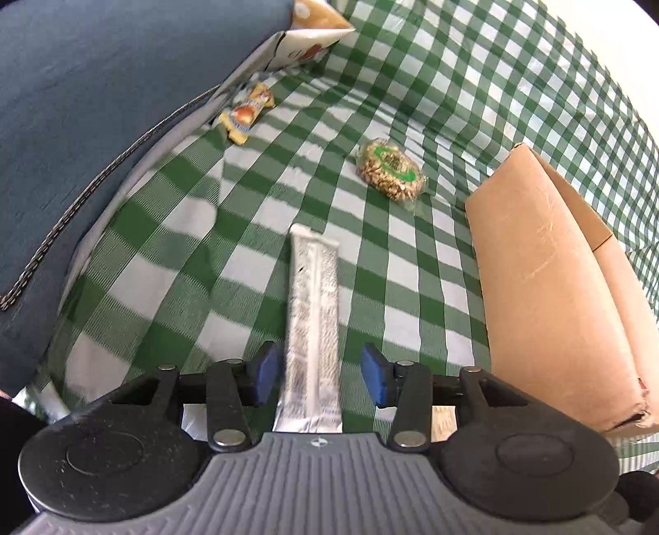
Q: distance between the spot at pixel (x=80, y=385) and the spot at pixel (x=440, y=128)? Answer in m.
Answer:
0.620 metres.
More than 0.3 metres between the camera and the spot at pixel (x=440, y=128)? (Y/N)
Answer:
Y.
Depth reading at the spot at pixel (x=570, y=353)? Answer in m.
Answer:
0.167 metres.
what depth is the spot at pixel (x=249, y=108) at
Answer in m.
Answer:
0.288 metres.
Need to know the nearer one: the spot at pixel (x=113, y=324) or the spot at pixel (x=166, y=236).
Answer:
The spot at pixel (x=113, y=324).
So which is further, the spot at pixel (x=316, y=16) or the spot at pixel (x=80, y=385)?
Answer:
The spot at pixel (x=316, y=16).
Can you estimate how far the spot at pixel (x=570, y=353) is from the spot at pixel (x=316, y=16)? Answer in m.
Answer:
0.517 metres.
